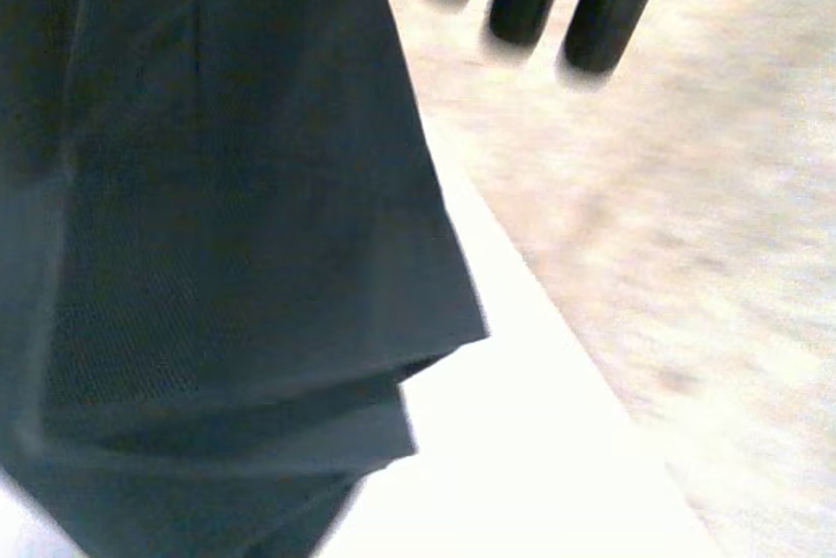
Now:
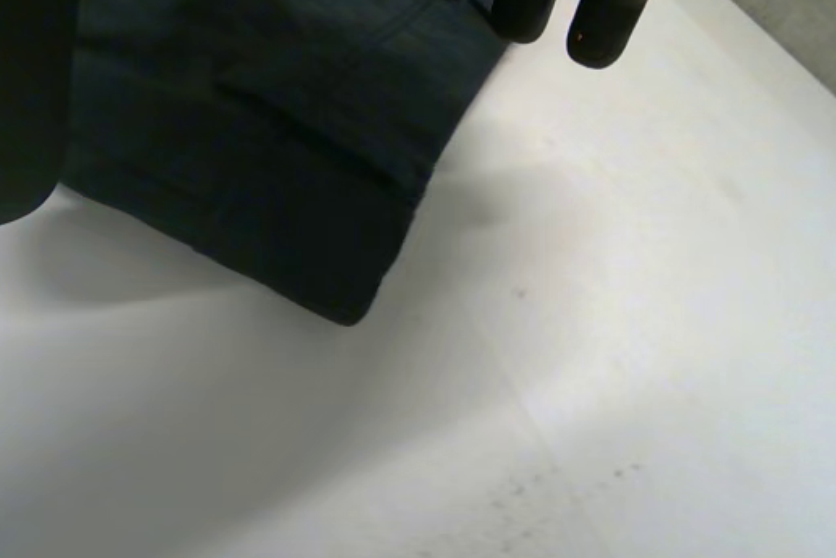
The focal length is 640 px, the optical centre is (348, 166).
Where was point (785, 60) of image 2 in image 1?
[539, 312]
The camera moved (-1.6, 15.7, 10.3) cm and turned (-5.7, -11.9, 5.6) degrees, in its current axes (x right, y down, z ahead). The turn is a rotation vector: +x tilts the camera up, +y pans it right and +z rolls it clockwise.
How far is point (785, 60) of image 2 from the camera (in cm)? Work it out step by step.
Match in image 1: (539, 312)
Lens distortion: small
Corrected for the turn = (539, 312) rotated by (5.7, 11.9, -5.6) degrees = (703, 229)
Shift in y = 229 - 60 = 169 px
Pixels from centre = 229 - 166 = 63 px
Depth = (focal length * move down - pixels from centre * move ahead) / shift = (640 * 15.7 - 63 * 10.3) / 169 = (10048 - 648.9) / 169 = 9399.1 / 169 = 55.6 cm
